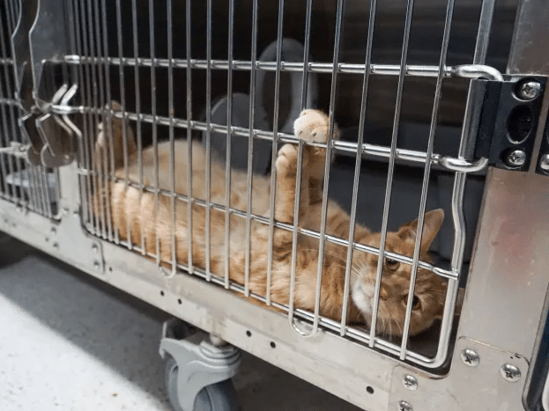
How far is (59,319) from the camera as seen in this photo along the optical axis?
1.27 metres

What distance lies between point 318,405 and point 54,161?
80cm

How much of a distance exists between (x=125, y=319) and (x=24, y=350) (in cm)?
26

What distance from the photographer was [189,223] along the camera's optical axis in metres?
0.78

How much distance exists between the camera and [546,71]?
1.29 feet

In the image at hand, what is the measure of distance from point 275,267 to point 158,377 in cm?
52

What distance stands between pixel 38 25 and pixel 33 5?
0.09 metres

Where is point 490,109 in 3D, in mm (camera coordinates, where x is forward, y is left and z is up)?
(399, -202, 90)

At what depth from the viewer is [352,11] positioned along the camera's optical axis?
86cm

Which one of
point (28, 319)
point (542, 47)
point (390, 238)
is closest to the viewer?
point (542, 47)

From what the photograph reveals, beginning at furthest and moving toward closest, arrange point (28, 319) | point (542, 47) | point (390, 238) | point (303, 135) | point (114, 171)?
point (28, 319) > point (114, 171) > point (390, 238) > point (303, 135) > point (542, 47)

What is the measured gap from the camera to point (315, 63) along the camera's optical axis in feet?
1.88

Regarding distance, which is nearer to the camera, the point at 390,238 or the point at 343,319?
the point at 343,319

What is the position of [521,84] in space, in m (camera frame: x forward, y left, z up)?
(0.39, -0.23, 0.11)

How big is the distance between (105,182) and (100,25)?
1.04 feet

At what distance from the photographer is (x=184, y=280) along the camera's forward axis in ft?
2.72

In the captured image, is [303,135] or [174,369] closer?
[303,135]

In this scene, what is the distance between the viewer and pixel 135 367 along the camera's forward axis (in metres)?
1.06

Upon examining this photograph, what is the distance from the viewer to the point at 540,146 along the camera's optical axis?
0.39 meters

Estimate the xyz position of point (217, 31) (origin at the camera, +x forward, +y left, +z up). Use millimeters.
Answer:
(995, 131, 400)

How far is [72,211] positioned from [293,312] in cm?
62

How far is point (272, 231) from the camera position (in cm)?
67
